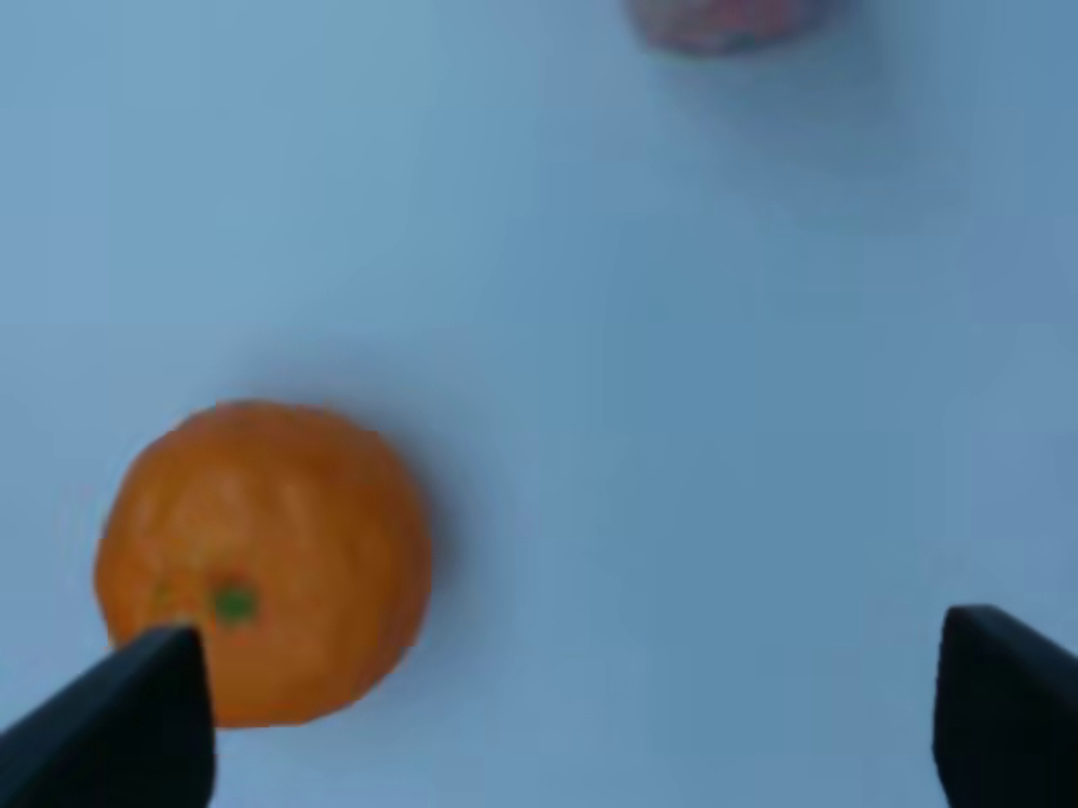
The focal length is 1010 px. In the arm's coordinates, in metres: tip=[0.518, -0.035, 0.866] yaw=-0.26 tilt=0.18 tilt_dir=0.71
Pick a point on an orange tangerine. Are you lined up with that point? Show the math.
Orange tangerine: pixel (260, 554)
Spot straight below the gripper: (496, 400)
Offset right in the image ~ -0.049 m
Offset up in the image ~ -0.014 m
Image right, in the arm's axes = (cos(yaw), sin(yaw)) = (cos(-0.26), sin(-0.26)) = (0.966, -0.257)
Image up, in the arm's axes = (-sin(yaw), cos(yaw)) = (0.257, 0.966)
Move = offset right * image right + offset up * image up = -0.049 * (0.966, -0.257) + (-0.014) * (0.257, 0.966) = (-0.051, -0.001) m
Target = tip + move = (0.518, -0.035) + (-0.051, -0.001) = (0.467, -0.036) m
Length of the move = sqrt((-0.051)**2 + (-0.001)**2) = 0.051 m
Lined up (within 0.02 m)? 0.051 >= 0.02, so no
